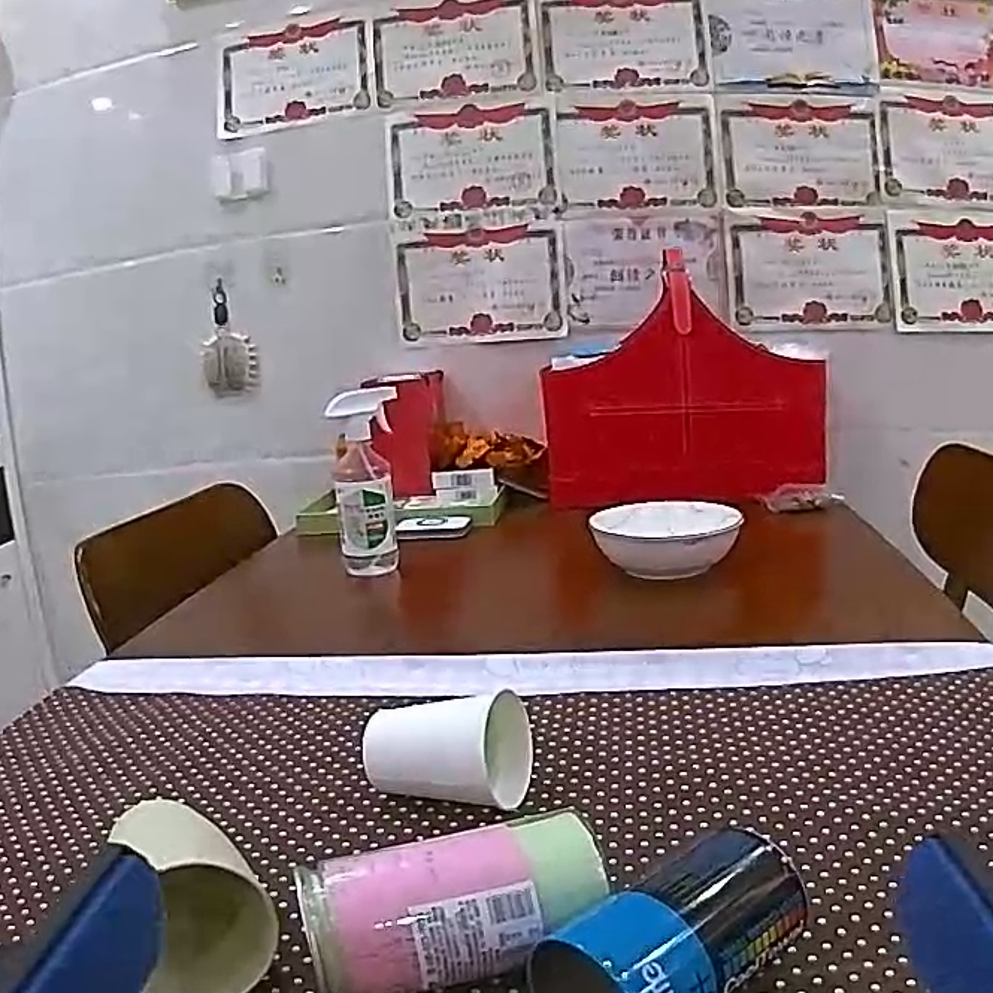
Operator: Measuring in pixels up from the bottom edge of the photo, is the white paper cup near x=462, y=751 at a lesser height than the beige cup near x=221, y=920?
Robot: No
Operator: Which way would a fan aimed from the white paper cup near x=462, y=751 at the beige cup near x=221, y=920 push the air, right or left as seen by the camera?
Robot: Left
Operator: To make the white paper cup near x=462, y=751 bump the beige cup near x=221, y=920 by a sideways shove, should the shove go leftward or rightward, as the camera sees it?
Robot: Leftward
